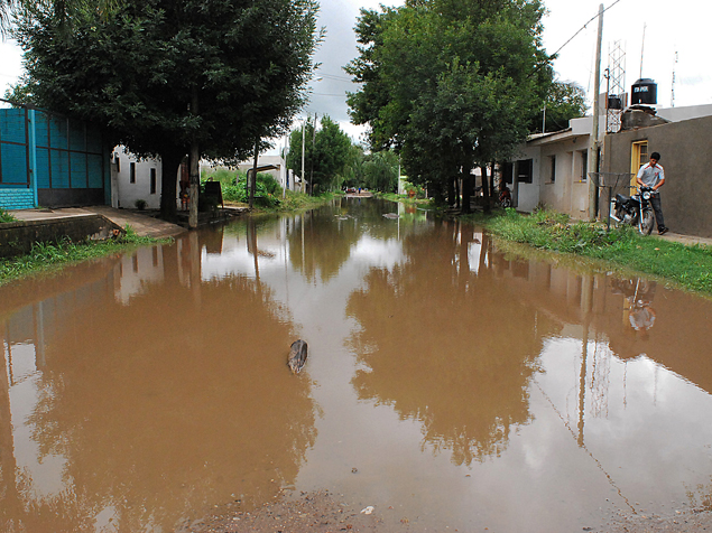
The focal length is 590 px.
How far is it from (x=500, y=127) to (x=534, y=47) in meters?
4.91

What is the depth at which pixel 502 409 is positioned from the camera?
164 inches

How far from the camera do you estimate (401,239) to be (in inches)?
655

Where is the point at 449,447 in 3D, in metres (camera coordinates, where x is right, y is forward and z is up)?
(0.57, 3.58, -1.10)

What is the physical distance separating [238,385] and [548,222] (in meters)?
13.4

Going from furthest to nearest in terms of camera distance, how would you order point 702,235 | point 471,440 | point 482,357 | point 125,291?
1. point 702,235
2. point 125,291
3. point 482,357
4. point 471,440

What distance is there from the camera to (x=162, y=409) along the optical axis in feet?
13.4

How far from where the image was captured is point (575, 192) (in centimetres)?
2183

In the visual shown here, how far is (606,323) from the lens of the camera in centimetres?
662

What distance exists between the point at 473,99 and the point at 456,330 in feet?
49.8

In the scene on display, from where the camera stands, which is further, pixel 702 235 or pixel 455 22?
pixel 455 22

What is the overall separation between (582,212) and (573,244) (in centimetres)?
896

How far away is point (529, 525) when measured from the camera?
109 inches

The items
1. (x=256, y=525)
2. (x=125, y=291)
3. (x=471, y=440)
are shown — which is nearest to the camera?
(x=256, y=525)

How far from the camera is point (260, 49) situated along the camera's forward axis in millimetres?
17864

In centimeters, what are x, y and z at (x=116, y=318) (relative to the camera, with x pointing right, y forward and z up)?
(-275, 670, -60)

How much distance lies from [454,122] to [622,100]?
6372mm

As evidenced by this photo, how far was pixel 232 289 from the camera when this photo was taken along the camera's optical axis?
8.57 m

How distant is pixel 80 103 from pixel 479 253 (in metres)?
12.4

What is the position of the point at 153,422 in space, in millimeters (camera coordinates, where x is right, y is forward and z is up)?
(-1335, 3843, -1029)

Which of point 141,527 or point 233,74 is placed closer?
point 141,527

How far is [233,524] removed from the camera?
9.03 ft

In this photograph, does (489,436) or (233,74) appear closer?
(489,436)
